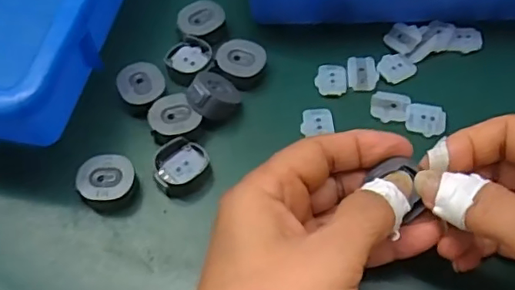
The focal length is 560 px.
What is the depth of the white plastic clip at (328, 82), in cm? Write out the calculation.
Edges: (314, 80), (346, 80)
True size ≈ 1.9 cm
Size in pixels = 346 - 314 = 32 px
Distance = focal length * true size / size in pixels = 560 * 1.9 / 32 = 33.2 cm
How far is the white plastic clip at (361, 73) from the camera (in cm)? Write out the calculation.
Edges: (363, 57), (363, 91)
True size ≈ 2.0 cm
Size in pixels = 91 - 57 = 34 px
Distance = focal length * true size / size in pixels = 560 * 2.0 / 34 = 32.9 cm
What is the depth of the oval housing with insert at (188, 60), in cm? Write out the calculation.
Edges: (170, 77), (206, 42)
True size ≈ 3.0 cm
Size in pixels = sqrt((206 - 170)^2 + (77 - 42)^2) = 50 px
Distance = focal length * true size / size in pixels = 560 * 3.0 / 50 = 33.6 cm
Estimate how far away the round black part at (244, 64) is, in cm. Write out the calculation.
Edges: (215, 60), (267, 60)
True size ≈ 3.0 cm
Size in pixels = 267 - 215 = 52 px
Distance = focal length * true size / size in pixels = 560 * 3.0 / 52 = 32.3 cm
